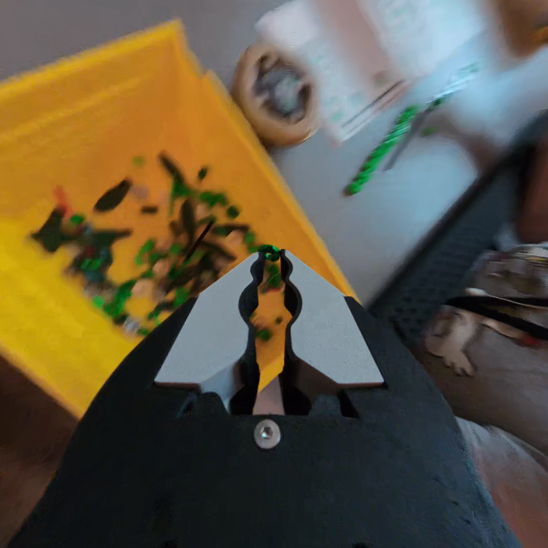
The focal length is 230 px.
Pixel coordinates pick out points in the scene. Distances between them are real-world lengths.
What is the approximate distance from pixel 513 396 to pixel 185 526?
14.64 inches

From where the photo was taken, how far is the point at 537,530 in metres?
0.188

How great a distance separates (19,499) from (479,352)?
1.438 m

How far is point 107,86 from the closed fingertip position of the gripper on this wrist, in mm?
170

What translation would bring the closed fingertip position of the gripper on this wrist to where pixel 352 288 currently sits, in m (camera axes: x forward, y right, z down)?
(0.188, 0.117, 0.036)

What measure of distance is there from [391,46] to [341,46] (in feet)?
0.304

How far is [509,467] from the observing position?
21.5 centimetres

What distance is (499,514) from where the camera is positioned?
0.043 meters

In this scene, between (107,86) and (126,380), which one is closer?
(126,380)

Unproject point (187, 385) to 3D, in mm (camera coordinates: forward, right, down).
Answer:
(64, -24, 31)

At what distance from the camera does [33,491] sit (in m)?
0.816

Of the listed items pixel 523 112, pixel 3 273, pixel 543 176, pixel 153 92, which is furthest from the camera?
pixel 523 112

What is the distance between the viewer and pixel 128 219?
0.788 feet

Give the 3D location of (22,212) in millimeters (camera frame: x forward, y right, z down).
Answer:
(212, -232, -56)

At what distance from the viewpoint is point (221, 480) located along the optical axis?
0.044 meters

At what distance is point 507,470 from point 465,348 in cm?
14.6

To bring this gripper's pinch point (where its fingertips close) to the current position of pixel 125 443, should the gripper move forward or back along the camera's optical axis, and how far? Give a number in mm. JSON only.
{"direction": "back", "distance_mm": 101}

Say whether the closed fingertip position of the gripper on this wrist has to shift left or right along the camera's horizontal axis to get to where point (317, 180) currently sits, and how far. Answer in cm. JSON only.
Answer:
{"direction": "right", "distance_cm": 6.0}

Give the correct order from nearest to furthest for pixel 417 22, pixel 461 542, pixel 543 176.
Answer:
pixel 461 542
pixel 417 22
pixel 543 176

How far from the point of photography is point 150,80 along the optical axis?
0.182m

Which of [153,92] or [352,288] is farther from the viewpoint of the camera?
[352,288]

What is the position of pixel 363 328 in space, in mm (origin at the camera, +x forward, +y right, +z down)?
(81, 32, 19)

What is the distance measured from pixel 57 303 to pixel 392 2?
0.584 m

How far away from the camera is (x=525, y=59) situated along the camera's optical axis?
0.462 m

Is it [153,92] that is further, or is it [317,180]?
[317,180]

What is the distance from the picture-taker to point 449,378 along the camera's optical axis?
326 millimetres

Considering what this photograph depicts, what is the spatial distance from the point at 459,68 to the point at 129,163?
55.6 cm
